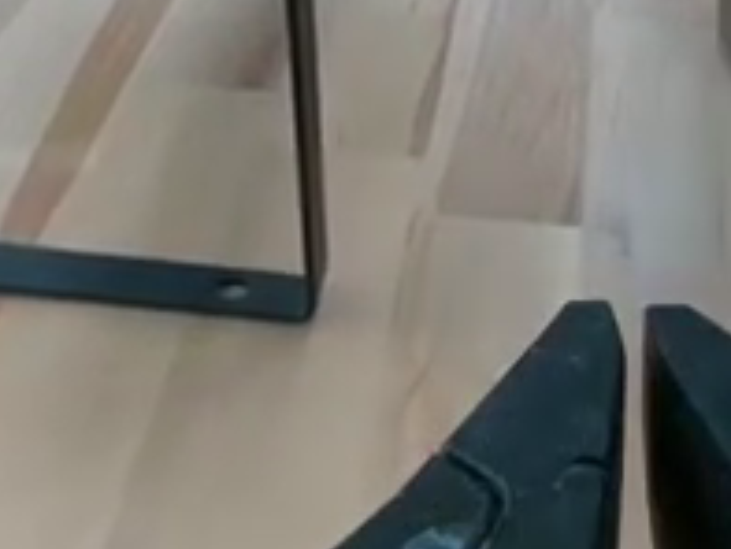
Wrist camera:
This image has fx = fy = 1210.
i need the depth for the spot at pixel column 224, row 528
9.9 in.

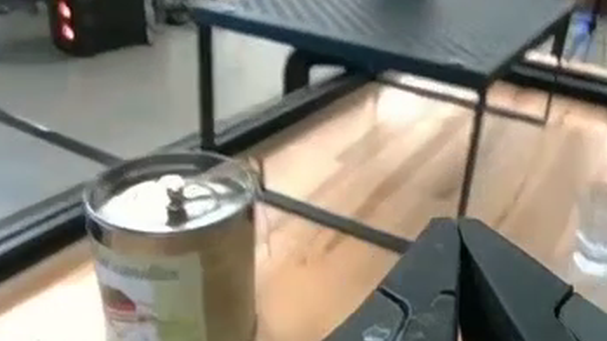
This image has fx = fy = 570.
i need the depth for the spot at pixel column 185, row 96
114.0 in.

